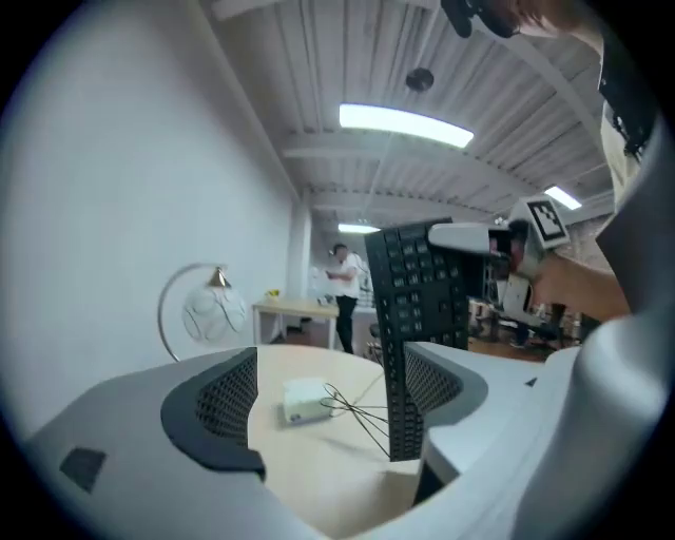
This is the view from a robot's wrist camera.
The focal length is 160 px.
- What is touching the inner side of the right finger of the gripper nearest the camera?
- A black keyboard
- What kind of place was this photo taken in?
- It is a large indoor room with white walls, a beamed white ceiling and bright ceiling lights.
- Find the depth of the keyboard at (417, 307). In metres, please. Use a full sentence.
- From where the picture was taken, the keyboard at (417, 307) is about 0.18 m away.
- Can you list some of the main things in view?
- Keyboard, lamp, small pale box, tables, grippers, people, ceiling lights
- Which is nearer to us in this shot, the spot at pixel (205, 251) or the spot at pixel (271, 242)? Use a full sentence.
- Looking at the spot at pixel (205, 251) and the spot at pixel (271, 242), what sits nearer the lens is the spot at pixel (205, 251).
